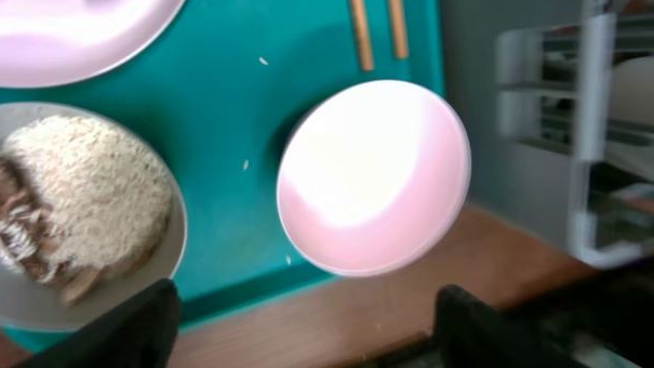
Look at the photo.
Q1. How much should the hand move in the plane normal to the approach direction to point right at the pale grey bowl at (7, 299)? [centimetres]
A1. 15.5 cm left; 6.5 cm down

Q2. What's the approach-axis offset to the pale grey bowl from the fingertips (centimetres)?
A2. 6.2 cm

